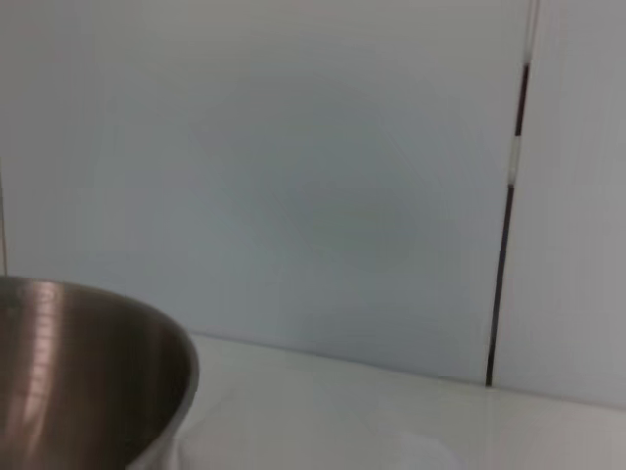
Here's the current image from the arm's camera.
Between point [248, 292] and point [128, 320], which is nearer the lens?
(a) point [248, 292]
(b) point [128, 320]
b
What is the distance between point [530, 256] and point [336, 372], measured point to point?
(a) 31.7 centimeters
(b) 7.2 centimeters
(c) 15.2 centimeters
c
What's the difference between how far point [149, 102] is and how far point [530, 256] is from the camera?
(a) 3.9 centimeters
(b) 6.2 centimeters
(c) 9.9 centimeters
(d) 2.4 centimeters
b
